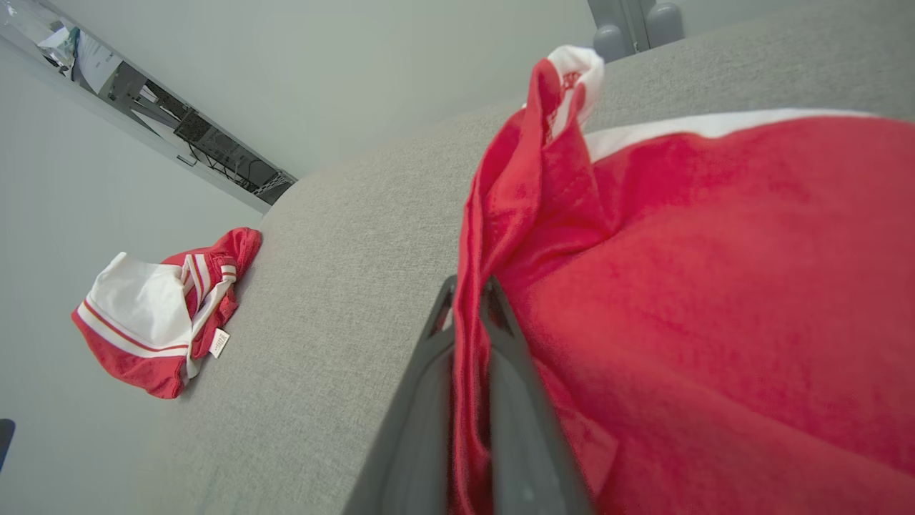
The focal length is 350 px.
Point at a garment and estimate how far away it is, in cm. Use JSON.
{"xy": [154, 310], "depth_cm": 38.9}
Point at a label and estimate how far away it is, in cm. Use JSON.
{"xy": [220, 337], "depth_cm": 38.5}
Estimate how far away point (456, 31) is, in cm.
54.1
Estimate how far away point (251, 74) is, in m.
0.76
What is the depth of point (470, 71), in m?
0.60
